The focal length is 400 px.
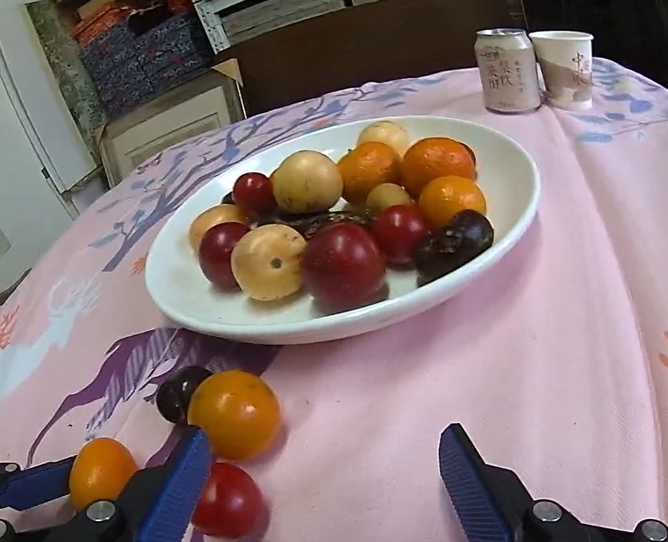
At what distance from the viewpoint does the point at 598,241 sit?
7.52 inches

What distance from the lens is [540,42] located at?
33.1cm

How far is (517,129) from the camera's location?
1.131 ft

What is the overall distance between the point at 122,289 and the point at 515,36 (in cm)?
44.8

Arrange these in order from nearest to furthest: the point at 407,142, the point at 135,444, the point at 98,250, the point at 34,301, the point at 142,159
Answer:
1. the point at 135,444
2. the point at 407,142
3. the point at 34,301
4. the point at 98,250
5. the point at 142,159

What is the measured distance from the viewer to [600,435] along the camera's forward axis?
0.368ft

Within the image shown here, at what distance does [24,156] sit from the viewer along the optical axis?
42.50 inches

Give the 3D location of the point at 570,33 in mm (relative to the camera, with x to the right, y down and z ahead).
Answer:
(265, -283, 343)

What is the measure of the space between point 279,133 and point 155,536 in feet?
1.689

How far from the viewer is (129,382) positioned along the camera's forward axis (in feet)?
0.712

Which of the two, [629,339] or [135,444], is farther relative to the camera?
[135,444]

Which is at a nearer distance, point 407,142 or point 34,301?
point 407,142

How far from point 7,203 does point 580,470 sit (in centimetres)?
154.2

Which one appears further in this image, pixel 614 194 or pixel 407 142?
pixel 407 142

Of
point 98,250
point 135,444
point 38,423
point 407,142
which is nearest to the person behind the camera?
point 135,444

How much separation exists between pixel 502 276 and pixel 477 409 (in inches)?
3.11

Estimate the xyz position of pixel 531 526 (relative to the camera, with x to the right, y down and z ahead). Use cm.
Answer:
(4.1, 5.0, 6.3)

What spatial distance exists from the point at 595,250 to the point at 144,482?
226 millimetres

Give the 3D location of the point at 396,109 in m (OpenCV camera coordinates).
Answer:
(0.075, -0.198, 0.459)

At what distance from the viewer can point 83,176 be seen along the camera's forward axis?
133.1cm

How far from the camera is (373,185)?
242mm

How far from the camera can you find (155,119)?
1.244 m

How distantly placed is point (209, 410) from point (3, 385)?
0.899ft
